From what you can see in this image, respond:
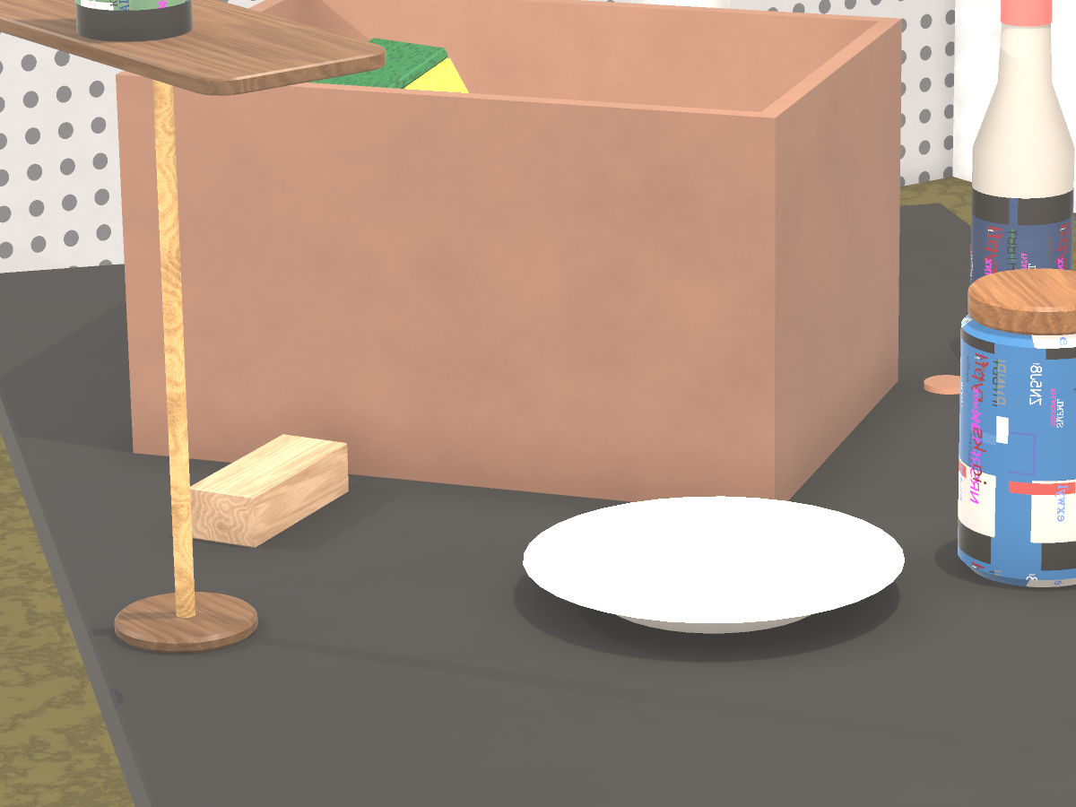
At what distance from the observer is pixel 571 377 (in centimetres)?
224.1

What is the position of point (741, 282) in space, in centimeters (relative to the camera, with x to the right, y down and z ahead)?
(10.8, -6.5, 219.1)

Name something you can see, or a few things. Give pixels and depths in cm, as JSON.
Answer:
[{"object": "bottle", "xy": [1022, 155], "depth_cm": 240.2}, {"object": "key", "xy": [943, 385], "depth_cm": 243.6}]

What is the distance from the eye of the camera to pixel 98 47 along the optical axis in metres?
1.928

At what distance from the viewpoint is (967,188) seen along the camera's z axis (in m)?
6.663

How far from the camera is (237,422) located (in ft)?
7.606

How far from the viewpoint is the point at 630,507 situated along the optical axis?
2.182 m

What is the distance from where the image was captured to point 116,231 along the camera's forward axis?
5.859 m

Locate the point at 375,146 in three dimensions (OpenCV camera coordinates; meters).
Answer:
(-0.088, -0.140, 2.241)

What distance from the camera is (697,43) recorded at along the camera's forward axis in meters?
2.427

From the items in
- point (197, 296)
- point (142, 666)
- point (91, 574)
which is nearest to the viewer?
point (142, 666)

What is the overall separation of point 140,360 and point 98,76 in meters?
3.504

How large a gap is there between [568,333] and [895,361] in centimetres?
29.0

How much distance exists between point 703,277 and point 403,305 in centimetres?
17.5

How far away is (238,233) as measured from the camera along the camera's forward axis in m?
2.284

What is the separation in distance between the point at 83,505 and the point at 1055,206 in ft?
1.966

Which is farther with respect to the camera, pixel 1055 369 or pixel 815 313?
pixel 815 313

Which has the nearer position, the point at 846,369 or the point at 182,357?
the point at 182,357
